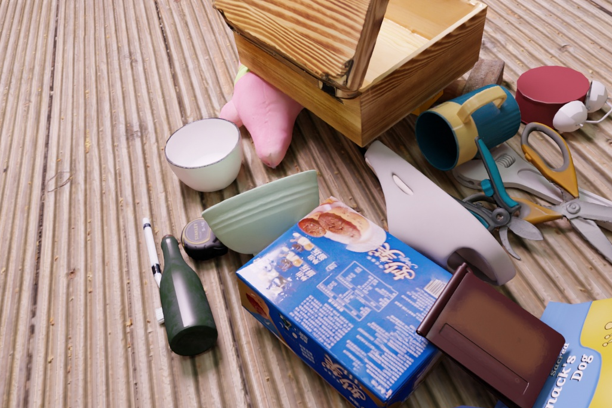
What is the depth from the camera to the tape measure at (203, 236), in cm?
72.5
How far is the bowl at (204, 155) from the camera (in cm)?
81.7
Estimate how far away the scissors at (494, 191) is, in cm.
65.4
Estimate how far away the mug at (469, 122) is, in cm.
69.8
